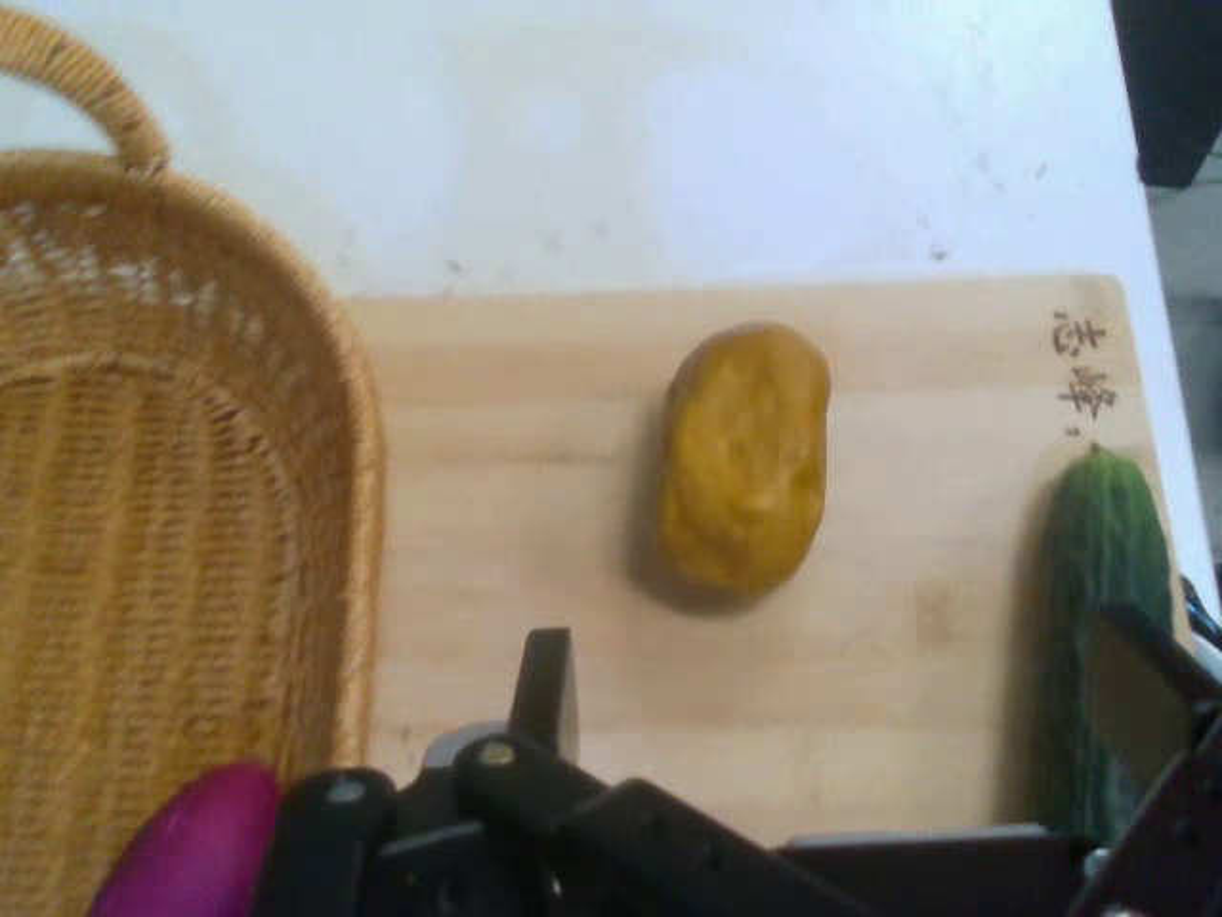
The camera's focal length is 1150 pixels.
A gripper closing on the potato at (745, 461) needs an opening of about 5.5 centimetres.
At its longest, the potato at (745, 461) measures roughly 9.6 centimetres.
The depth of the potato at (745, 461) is 38.1 centimetres.
